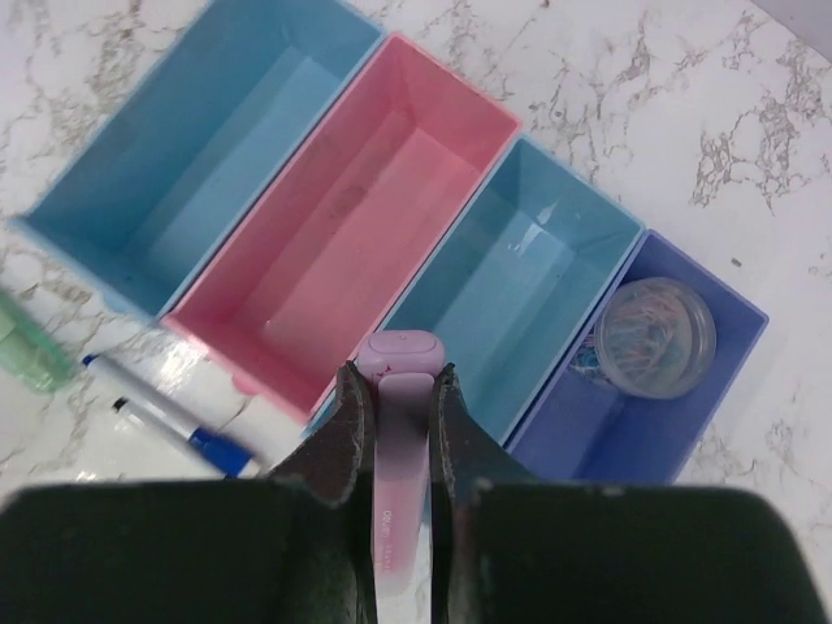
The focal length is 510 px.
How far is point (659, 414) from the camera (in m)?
0.264
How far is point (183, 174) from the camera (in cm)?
28.3
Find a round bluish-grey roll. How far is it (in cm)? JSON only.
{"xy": [655, 333], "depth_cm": 25.3}
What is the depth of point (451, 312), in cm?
29.5
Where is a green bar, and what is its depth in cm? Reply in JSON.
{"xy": [27, 341], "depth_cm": 26.6}
